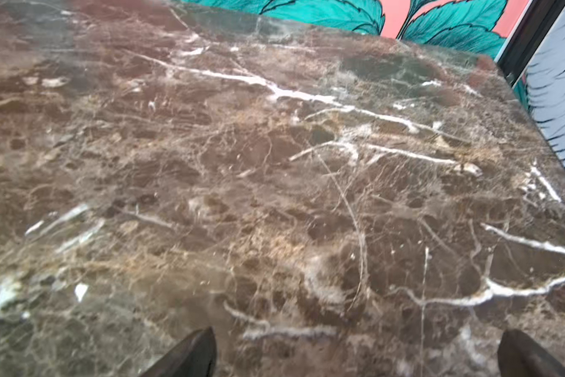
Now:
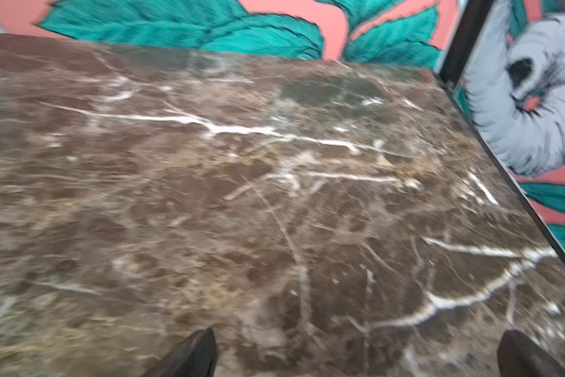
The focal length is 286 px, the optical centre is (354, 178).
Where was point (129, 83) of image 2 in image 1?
[200, 40]
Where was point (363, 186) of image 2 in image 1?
[421, 165]
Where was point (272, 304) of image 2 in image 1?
[331, 263]
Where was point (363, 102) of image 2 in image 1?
[422, 82]
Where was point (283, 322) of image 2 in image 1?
[342, 282]
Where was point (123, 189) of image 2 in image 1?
[196, 137]
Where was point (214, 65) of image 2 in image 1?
[277, 32]
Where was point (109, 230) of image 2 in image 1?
[184, 172]
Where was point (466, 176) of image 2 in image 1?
[527, 168]
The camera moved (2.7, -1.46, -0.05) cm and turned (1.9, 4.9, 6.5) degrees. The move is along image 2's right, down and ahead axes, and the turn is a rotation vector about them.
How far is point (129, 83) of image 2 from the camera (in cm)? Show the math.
Same point in image 1: (200, 40)
Lens distortion: small, but non-square pixels can throw off triangulation
Depth by eye ≈ 28.9 cm
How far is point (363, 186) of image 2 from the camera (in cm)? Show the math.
Same point in image 1: (421, 165)
Lens distortion: small
Corrected for the turn = (421, 165) rotated by (-1.9, -4.9, -6.5) degrees = (394, 169)
Shift in x = 394 − 363 = 31 px
Pixels from centre = 394 − 354 = 40 px
Depth = (focal length × move right − pixels from centre × move ahead) / shift = (286 × 2.7 − 40 × (-0.05)) / 31 = (772.2 − (-2)) / 31 = 774.2 / 31 = 25.0 cm
